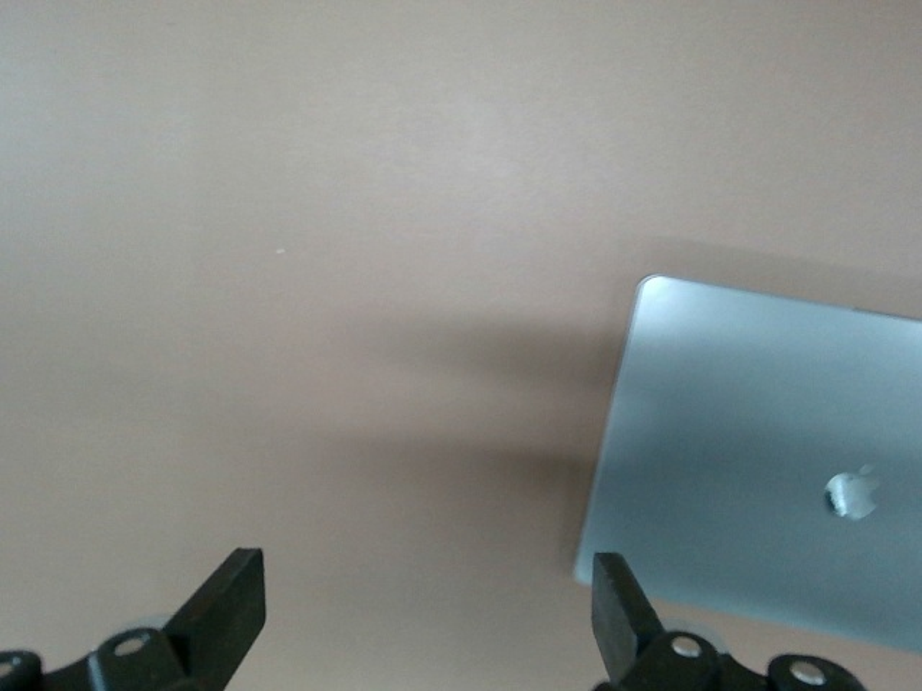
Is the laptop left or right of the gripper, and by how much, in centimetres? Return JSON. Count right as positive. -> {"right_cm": 19.5}
